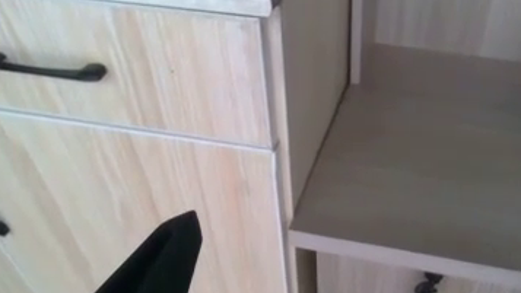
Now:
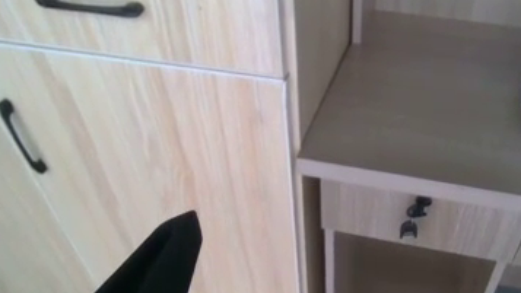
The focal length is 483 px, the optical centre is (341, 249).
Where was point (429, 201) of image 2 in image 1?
[440, 278]
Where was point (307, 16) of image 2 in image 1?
[299, 75]
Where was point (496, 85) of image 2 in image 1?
[512, 134]
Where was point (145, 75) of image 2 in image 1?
[112, 140]
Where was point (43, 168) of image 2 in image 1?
[4, 230]
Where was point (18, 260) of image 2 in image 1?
out of view
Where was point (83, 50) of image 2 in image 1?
[40, 112]
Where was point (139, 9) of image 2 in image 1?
[101, 72]
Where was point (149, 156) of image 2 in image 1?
[122, 222]
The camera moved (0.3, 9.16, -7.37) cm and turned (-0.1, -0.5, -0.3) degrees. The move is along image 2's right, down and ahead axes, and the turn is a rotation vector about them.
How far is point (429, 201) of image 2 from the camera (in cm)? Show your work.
In image 1: (440, 278)
Lens distortion: small
Without the rotation = (440, 278) rotated by (0.1, 0.5, 0.3) degrees = (444, 278)
Parallax in y = 278 - 201 = 77 px
Pixels from centre = 278 - 249 = 29 px
Depth = (focal length * move down - pixels from centre * move ahead) / parallax = (483 * 9.16 - 29 * (-7.37)) / 77 = (4424.28 - (-213.73)) / 77 = 4638.01 / 77 = 60.2 cm
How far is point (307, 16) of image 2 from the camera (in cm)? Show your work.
In image 1: (299, 75)
Lens distortion: small
Without the rotation = (299, 75) rotated by (0.1, 0.5, 0.3) degrees = (304, 74)
Parallax in y = 74 - 16 = 58 px
Pixels from centre = 74 - 249 = -175 px
Depth = (focal length * move down - pixels from centre * move ahead) / parallax = (483 * 9.16 - (-175) * (-7.37)) / 58 = (4424.28 - 1289.75) / 58 = 3134.53 / 58 = 54.0 cm
